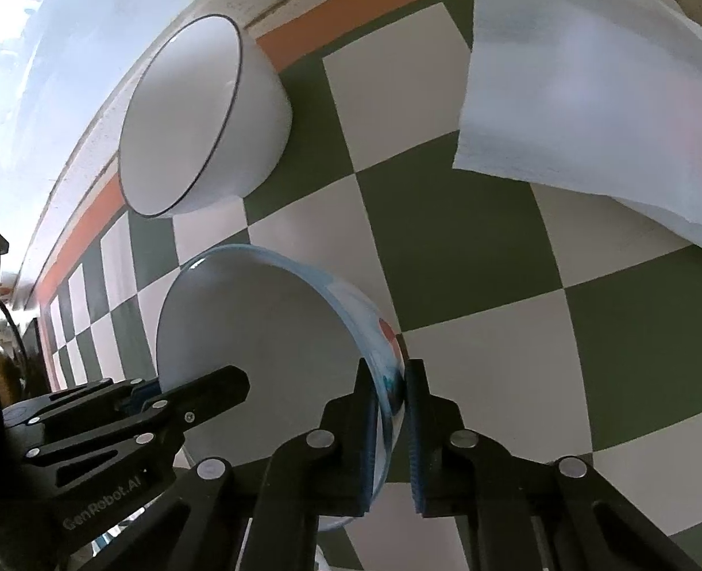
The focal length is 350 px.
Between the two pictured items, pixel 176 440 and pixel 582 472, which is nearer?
pixel 582 472

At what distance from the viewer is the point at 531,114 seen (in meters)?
0.117

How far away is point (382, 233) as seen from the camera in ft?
0.534

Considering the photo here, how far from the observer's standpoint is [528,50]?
11.2 centimetres

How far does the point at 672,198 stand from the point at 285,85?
0.208 meters

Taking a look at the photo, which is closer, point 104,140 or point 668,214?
point 668,214

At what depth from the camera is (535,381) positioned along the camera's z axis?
0.134 metres

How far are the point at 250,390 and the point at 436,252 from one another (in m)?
0.110

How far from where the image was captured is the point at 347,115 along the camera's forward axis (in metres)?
0.167

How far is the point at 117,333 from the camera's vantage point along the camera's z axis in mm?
302

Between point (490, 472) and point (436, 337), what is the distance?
9.4 cm

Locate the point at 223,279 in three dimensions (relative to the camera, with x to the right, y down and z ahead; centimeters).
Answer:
(-5.3, -0.2, 14.1)

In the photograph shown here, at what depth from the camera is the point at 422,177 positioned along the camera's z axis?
152 millimetres

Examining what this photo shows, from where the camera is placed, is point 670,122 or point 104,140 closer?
point 670,122

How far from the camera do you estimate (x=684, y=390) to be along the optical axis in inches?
3.92

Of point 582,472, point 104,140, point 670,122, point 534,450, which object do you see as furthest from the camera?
point 104,140

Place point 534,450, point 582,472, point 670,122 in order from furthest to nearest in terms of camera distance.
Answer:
point 534,450 → point 670,122 → point 582,472

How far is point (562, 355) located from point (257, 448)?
14.6 centimetres

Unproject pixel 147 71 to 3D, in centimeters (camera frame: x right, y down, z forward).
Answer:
(-12.9, -12.8, 16.3)

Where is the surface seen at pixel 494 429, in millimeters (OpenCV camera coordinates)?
(64, 66, 144)

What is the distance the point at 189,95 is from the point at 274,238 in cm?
10.3

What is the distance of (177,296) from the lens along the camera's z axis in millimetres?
139

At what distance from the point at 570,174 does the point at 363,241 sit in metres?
0.097
